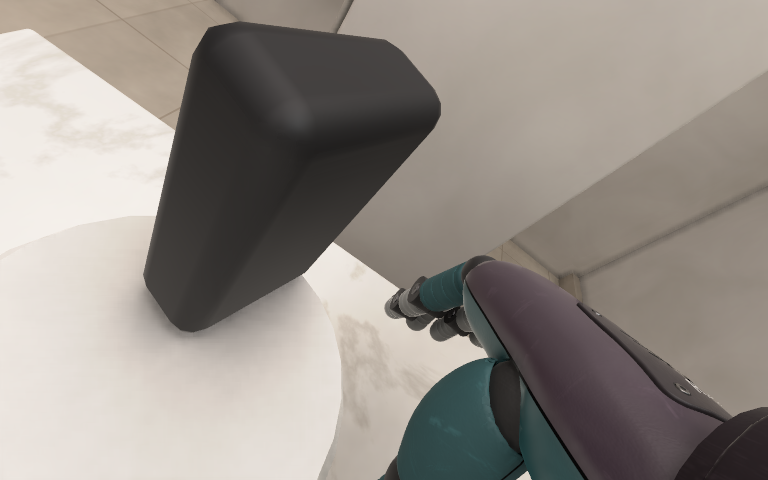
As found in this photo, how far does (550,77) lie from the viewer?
489 millimetres

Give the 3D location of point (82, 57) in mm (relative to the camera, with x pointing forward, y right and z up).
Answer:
(1176, -999, 605)

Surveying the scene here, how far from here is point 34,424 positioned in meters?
0.046

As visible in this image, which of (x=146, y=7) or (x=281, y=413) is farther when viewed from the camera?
(x=146, y=7)

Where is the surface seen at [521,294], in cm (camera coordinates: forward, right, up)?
(10.6, 4.1, -1.6)

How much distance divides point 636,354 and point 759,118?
2.084 meters

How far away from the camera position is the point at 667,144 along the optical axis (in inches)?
63.25

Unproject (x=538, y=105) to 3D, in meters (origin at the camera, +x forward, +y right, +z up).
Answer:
(0.516, 0.224, 0.195)

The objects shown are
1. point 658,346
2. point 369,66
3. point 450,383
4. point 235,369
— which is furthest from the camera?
point 658,346

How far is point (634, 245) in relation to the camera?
1972mm

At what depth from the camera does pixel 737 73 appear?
431 mm

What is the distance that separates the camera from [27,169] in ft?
0.729

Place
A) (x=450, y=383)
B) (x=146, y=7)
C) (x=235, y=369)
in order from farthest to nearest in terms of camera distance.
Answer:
(x=146, y=7), (x=450, y=383), (x=235, y=369)

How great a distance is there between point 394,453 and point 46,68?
1.258 feet

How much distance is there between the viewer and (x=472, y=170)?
61.0cm

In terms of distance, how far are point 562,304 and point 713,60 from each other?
534 mm

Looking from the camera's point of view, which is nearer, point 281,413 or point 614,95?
point 281,413

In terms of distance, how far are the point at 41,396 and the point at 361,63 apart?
5.9cm

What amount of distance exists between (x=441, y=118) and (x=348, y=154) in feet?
1.876

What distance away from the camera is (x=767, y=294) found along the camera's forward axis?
135.4cm

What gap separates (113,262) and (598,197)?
7.059 feet

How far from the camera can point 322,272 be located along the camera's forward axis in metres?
0.307

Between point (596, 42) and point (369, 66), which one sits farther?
point (596, 42)
